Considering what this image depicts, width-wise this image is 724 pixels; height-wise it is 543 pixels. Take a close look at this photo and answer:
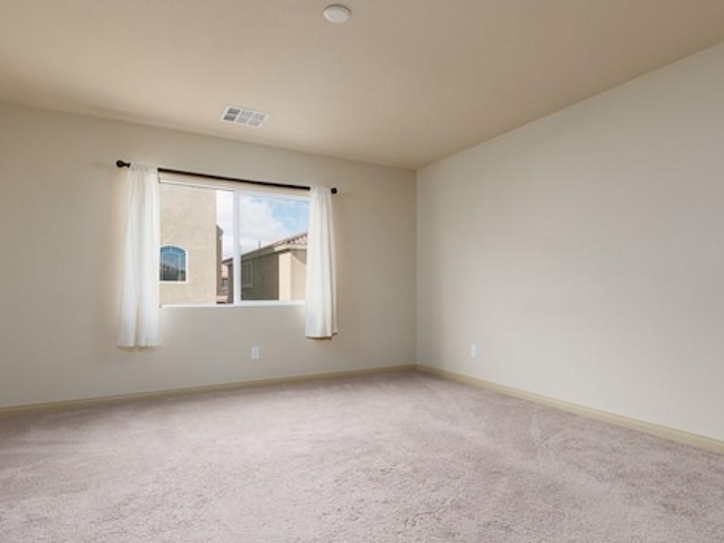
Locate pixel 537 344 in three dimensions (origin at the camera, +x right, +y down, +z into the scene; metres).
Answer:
(1.49, 0.62, 3.75)

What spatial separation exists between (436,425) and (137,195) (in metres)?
3.07

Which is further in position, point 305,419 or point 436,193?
point 436,193

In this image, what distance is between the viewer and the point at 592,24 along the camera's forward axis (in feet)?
8.03

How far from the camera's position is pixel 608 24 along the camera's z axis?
244 cm

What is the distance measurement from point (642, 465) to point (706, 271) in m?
1.23

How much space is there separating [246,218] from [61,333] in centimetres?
184

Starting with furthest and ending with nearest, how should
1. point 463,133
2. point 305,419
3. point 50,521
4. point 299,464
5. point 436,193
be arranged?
point 436,193 > point 463,133 > point 305,419 > point 299,464 > point 50,521

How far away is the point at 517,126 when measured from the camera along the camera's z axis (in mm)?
4030

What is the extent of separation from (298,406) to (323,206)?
2.05m

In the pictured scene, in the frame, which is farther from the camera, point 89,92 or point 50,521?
point 89,92

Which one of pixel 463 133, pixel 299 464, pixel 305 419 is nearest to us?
pixel 299 464

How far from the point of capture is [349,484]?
7.32 ft

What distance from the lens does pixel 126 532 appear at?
1847 millimetres

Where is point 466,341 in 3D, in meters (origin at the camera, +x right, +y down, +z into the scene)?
(1.07, 0.72, 4.57)

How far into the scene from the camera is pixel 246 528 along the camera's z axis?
1849 mm

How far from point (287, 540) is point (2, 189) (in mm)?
3515

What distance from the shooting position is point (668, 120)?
2865 mm

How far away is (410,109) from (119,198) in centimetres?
254

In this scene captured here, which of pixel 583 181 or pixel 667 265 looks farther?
pixel 583 181

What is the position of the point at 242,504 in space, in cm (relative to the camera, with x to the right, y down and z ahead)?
(-54, 106, 206)

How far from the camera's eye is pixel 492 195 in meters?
4.31

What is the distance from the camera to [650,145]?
2975 mm
